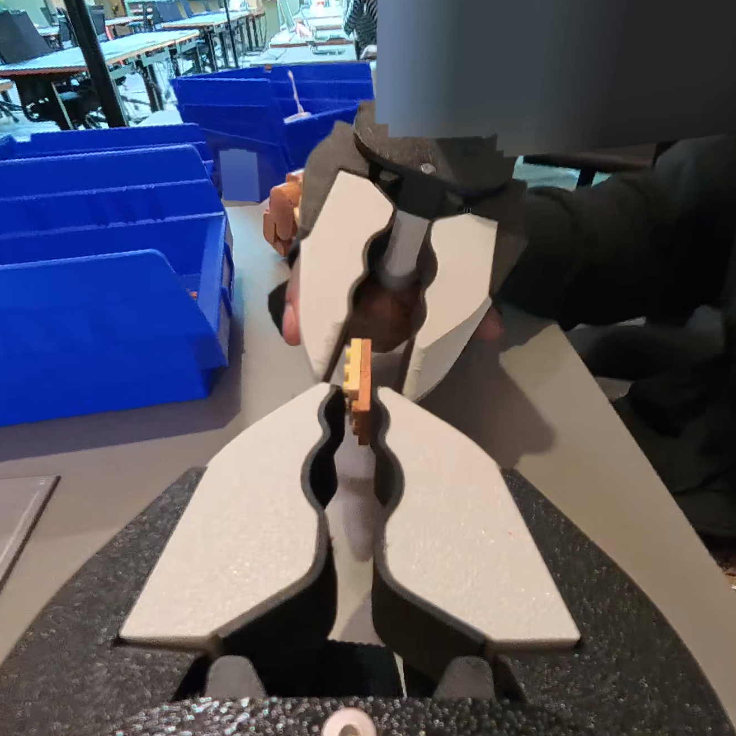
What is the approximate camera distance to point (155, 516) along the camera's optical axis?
0.077 m

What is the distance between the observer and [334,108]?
891mm

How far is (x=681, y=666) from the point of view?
0.183 feet

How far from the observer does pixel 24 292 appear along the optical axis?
8.63 inches

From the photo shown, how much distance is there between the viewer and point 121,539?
7.2 cm

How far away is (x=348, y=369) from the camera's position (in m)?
0.140

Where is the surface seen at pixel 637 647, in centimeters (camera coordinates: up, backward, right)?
(-3.9, -5.8, 3.7)

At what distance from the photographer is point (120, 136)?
0.694 m

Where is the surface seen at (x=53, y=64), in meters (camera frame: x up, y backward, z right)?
(2.058, -3.391, -2.184)

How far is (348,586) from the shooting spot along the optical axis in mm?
185

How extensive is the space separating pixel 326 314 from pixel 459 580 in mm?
111

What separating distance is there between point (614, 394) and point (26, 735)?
19.88 inches

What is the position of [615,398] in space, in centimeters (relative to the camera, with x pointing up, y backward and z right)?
(-3.4, -45.4, 24.5)

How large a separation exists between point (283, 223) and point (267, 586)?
1.310 ft

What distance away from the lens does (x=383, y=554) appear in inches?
2.80

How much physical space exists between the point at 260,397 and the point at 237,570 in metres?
0.229
